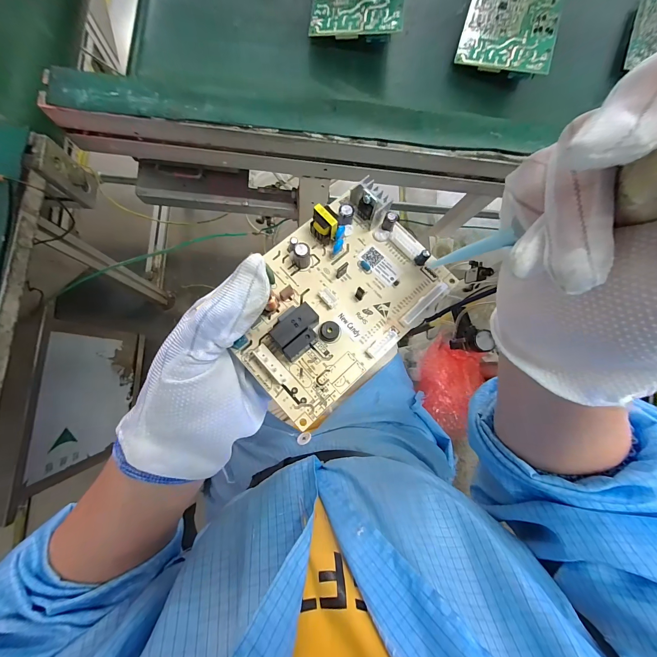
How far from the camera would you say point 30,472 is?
0.541 metres

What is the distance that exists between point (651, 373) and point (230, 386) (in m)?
0.188

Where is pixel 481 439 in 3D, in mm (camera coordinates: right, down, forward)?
(127, 92, 244)

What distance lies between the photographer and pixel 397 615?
0.501 feet

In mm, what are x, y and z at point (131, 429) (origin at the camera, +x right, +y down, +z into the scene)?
(-106, 54, 158)

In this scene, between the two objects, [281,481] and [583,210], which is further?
[281,481]

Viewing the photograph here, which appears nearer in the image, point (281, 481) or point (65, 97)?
point (281, 481)

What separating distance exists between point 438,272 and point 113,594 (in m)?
0.326

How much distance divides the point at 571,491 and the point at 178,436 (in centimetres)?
24.3

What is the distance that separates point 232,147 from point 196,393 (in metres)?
0.290

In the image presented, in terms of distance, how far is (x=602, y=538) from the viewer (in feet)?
0.570

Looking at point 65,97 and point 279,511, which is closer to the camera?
point 279,511

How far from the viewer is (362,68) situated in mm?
345

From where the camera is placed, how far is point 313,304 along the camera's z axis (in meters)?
0.188

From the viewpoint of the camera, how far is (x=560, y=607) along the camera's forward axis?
170mm

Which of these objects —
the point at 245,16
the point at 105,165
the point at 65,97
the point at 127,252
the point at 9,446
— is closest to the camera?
the point at 65,97

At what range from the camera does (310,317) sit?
0.555 ft

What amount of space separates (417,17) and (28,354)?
78.8cm

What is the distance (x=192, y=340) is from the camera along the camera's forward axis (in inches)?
5.82

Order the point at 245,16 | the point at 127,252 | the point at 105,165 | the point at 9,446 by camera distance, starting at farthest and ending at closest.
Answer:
1. the point at 127,252
2. the point at 105,165
3. the point at 9,446
4. the point at 245,16

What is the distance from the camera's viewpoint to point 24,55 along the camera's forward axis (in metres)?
0.335

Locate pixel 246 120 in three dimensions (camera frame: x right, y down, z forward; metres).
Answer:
(-0.084, -0.211, 0.298)

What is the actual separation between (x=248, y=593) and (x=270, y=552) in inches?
0.84
